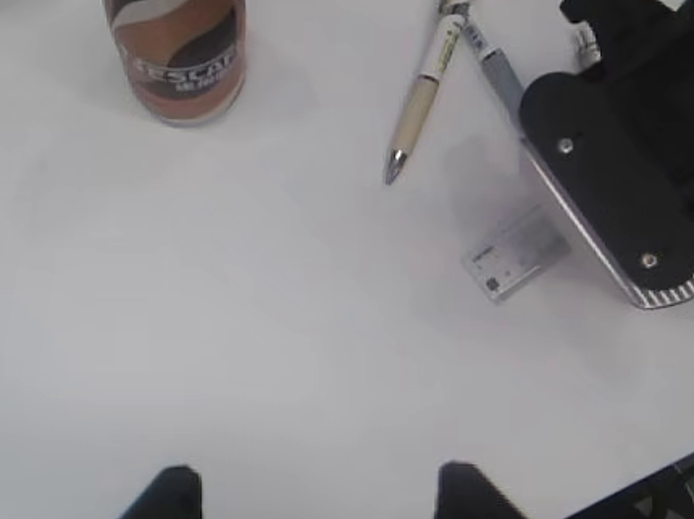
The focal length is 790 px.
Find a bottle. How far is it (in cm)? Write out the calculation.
Pixel: (176, 5)
Edge pixels: (115, 38), (242, 38)
Size in the image = 242 - 115 = 127 px
Physical size: about 5.2 cm
Distance = focal length * physical size / size in the image = 790 * 5.2 / 127 = 32.3 cm
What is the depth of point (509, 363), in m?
0.395
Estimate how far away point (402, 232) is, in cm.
39.9
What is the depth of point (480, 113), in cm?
41.0
